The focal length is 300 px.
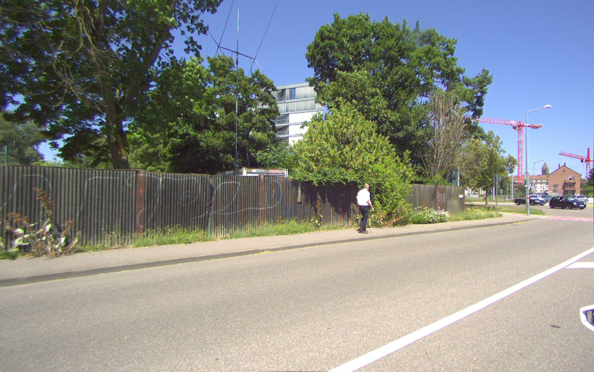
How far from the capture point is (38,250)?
7204 mm

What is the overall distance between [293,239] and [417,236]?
15.1ft

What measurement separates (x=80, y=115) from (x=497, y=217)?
2352cm

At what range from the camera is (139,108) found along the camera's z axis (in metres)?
15.0

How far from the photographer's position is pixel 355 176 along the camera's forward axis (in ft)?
44.8

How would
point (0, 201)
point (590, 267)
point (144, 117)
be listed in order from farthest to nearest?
point (144, 117)
point (0, 201)
point (590, 267)

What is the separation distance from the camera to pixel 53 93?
47.3ft

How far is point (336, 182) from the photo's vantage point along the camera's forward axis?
43.2 feet

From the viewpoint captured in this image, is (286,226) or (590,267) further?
(286,226)

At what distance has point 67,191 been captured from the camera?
7.75 metres

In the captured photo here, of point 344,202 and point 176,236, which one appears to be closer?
point 176,236

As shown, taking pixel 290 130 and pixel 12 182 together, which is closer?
pixel 12 182

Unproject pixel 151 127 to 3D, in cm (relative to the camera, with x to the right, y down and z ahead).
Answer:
(-691, -271, 1422)

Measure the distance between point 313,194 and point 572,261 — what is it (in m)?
8.07

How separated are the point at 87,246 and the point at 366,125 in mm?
14559

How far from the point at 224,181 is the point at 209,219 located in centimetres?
130

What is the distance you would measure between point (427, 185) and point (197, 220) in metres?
13.5

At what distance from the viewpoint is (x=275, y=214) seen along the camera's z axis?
37.4 ft

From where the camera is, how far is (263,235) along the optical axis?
1033 centimetres

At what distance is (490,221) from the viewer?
1676cm

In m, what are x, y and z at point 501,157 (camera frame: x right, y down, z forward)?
(22.79, -3.30, 34.35)

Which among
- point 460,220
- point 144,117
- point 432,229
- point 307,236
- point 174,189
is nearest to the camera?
point 174,189

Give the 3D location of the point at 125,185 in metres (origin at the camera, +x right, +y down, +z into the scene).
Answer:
(-4.85, -0.07, 8.52)
